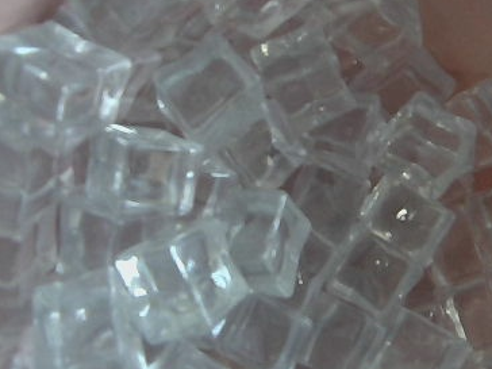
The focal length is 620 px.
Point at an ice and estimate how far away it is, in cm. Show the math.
Location: (53, 80)
Opposite edges: (24, 133), (72, 32)
Span in the image = √((72 - 24)² + (133 - 32)²) = 112 px
Real span ≈ 2.6 cm
Distance = focal length · real span / span in the image = 620 · 2.6 / 112 = 14.4 cm
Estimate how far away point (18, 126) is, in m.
0.141
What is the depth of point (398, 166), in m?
0.203
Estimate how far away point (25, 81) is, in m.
0.137
